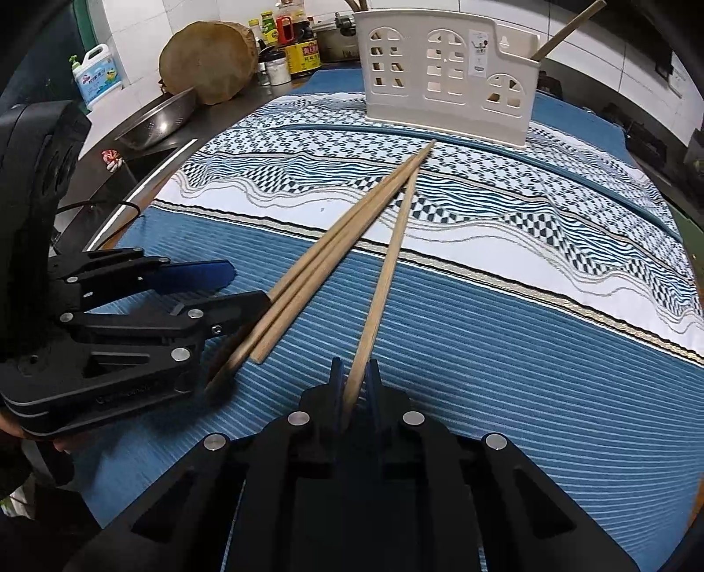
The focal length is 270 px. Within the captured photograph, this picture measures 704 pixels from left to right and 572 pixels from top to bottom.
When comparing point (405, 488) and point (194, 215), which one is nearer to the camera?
point (405, 488)

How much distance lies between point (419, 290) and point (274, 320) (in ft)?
0.276

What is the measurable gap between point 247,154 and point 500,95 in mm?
290

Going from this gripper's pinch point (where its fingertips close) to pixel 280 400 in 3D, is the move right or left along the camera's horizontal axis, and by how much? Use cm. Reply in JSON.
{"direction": "left", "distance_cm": 3.7}

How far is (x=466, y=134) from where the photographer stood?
0.233 m

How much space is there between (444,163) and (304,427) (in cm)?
23.7

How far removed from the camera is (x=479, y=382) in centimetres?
11.9

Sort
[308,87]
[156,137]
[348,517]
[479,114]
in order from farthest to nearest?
[156,137] → [308,87] → [479,114] → [348,517]

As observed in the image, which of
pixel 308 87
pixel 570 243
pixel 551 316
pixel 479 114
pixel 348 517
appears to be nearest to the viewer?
pixel 348 517

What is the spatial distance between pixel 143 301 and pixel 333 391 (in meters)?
0.190

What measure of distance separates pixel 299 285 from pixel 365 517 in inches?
5.10

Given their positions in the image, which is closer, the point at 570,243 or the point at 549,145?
the point at 570,243

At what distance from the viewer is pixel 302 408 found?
3.45 inches

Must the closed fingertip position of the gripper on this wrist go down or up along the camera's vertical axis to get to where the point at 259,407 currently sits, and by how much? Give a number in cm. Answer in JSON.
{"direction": "down", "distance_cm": 1.9}

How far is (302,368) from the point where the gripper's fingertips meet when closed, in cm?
2.7

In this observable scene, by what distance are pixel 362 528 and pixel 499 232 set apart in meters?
0.195

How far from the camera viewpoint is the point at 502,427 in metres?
0.106

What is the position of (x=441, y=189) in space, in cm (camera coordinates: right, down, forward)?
(7.2, -8.7, 19.4)

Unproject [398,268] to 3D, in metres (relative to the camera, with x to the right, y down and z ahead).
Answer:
(0.029, -0.018, 0.160)

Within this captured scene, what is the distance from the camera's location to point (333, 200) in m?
0.202

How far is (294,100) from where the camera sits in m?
0.372

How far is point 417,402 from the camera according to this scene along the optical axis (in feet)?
0.391

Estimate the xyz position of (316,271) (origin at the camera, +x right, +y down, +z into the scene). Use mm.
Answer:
(-21, -17, 161)

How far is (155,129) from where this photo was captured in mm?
459

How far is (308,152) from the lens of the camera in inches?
9.79

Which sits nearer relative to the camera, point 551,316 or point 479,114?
point 551,316

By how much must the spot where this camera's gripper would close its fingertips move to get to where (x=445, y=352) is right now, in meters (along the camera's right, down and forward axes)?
(0.047, -0.010, 0.001)
